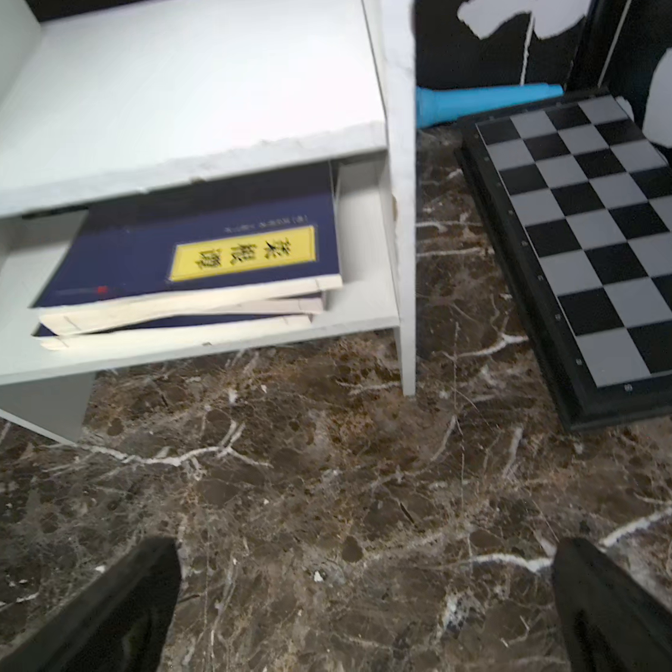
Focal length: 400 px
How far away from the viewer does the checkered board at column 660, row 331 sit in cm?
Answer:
Roughly 31.5 cm.
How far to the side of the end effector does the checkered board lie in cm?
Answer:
Right by 23.5 cm.
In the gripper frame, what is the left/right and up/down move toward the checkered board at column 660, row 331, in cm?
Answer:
Right by 23.5 cm, then down by 5.6 cm.
